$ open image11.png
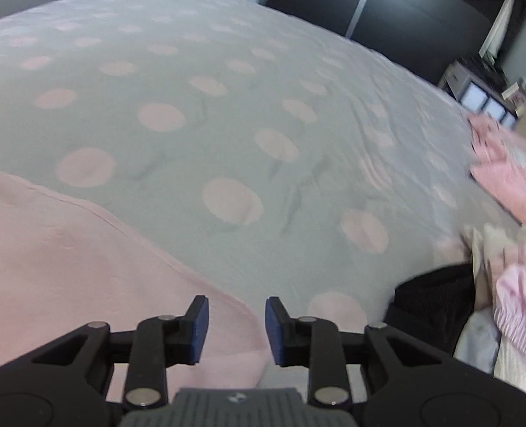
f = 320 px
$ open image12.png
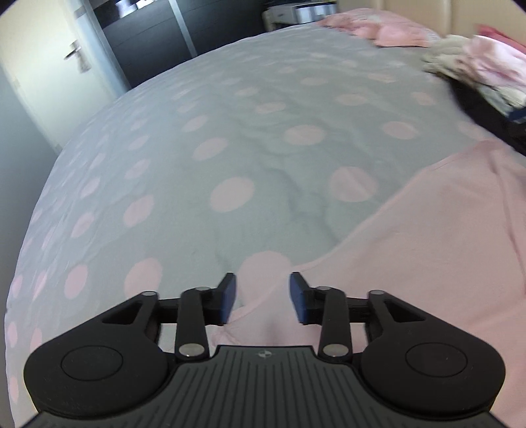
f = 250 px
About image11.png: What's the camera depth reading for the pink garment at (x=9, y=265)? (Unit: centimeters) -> approx. 22.5 cm
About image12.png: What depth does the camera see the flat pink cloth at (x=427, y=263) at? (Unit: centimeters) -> approx. 23.7 cm
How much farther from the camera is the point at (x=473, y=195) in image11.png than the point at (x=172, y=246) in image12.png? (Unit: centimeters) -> 27.1 cm
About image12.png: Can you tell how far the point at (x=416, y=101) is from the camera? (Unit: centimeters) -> approx. 43.8 cm
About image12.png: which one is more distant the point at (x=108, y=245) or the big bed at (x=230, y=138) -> the big bed at (x=230, y=138)
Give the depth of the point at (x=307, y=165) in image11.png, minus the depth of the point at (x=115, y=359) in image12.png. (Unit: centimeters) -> 41.2 cm
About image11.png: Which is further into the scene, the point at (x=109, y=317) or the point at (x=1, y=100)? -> the point at (x=1, y=100)
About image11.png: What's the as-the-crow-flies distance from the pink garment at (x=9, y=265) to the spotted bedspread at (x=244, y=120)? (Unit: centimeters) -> approx. 39.2 cm
